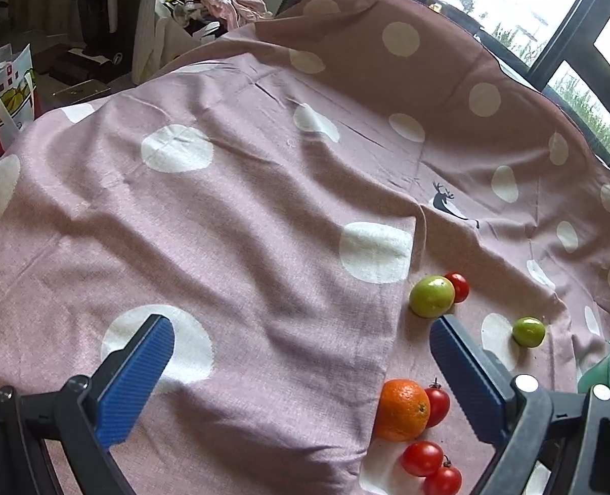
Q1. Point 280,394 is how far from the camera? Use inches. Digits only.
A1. 6.6

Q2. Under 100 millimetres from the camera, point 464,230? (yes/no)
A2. No.

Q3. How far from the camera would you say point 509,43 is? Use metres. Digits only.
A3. 0.837

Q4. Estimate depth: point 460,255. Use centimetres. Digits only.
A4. 30.1

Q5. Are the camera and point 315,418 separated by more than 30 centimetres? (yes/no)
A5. No.

